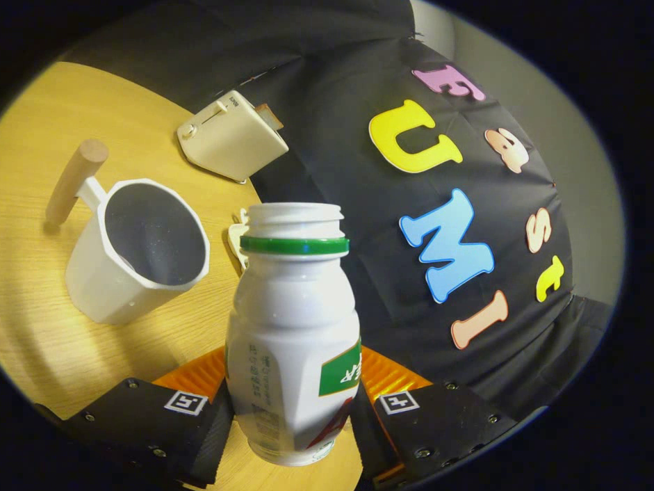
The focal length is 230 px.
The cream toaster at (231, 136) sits 402 millimeters from the camera.
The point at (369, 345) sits 746 millimeters from the camera.
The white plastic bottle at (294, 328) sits 67 millimeters from the camera.
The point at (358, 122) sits 725 millimeters from the camera.
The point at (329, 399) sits 70 millimeters from the camera.
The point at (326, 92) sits 727 millimeters from the camera.
